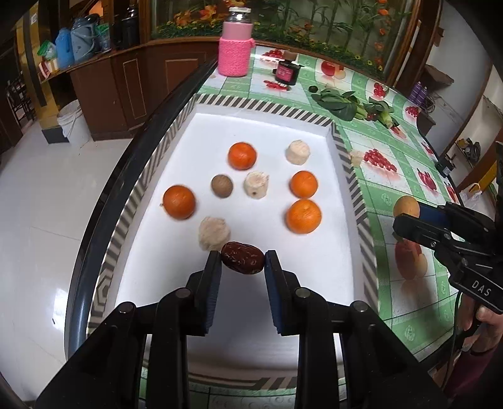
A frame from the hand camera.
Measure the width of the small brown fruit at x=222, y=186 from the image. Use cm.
2.1 centimeters
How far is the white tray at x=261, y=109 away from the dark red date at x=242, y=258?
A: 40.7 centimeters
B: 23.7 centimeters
B: 23.7 centimeters
